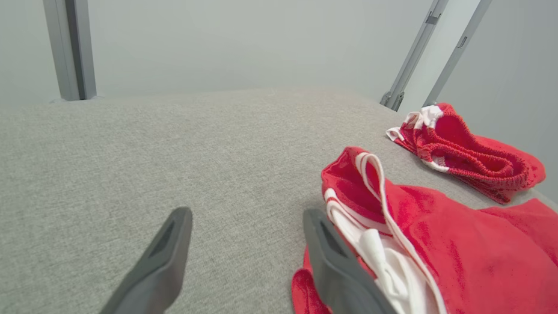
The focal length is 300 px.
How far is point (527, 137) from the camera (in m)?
0.915
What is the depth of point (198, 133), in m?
0.273
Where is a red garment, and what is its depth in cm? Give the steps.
Position in the image: (466, 151)
Opposite edges: (407, 115), (527, 190)
Apparent size = sqrt((527 - 407)^2 + (190 - 115)^2) = 142 px
Real size ≈ 14.5 cm
Depth = focal length * real size / apparent size = 300 * 14.5 / 142 = 30.6 cm
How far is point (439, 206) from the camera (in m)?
0.187
